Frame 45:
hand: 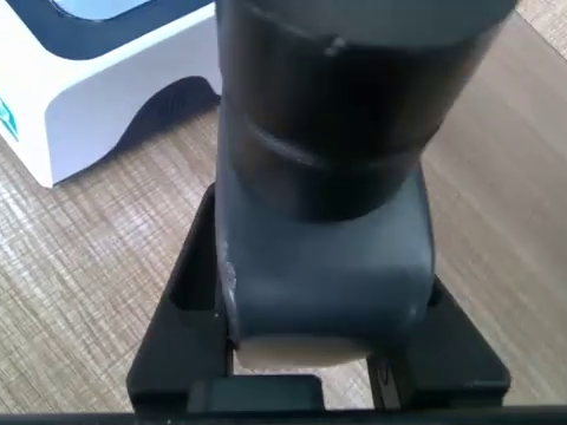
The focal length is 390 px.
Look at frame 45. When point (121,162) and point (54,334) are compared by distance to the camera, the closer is point (54,334).
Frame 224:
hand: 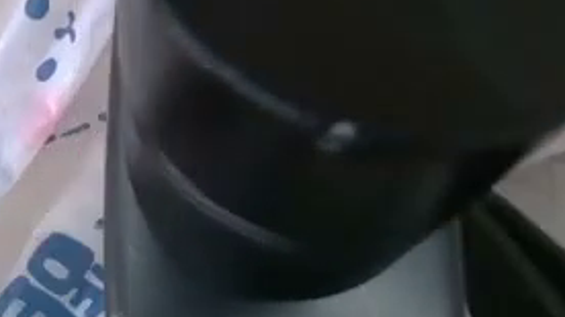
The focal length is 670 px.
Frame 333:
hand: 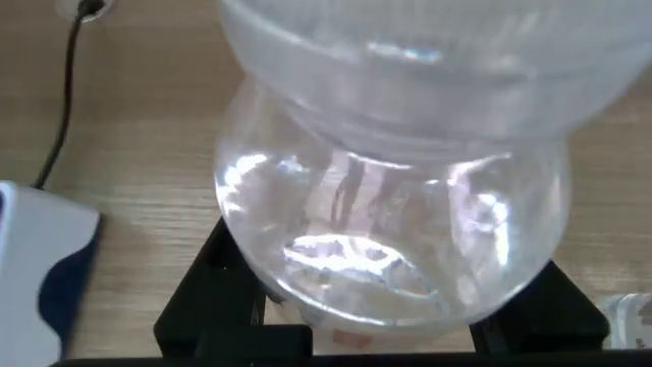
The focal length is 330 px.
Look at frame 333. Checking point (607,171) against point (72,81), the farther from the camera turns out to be point (72,81).
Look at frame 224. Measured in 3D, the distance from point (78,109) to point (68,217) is 2.4 centimeters.
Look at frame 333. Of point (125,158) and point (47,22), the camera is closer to point (125,158).
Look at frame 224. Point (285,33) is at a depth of 4.8 centimeters.
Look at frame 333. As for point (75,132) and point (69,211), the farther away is point (75,132).
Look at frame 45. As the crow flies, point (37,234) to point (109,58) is 7.7 centimeters.
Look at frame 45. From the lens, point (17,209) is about 14.1 centimeters away.
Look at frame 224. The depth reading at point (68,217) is 14.3 centimeters.
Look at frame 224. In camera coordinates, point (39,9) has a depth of 13.5 centimeters.
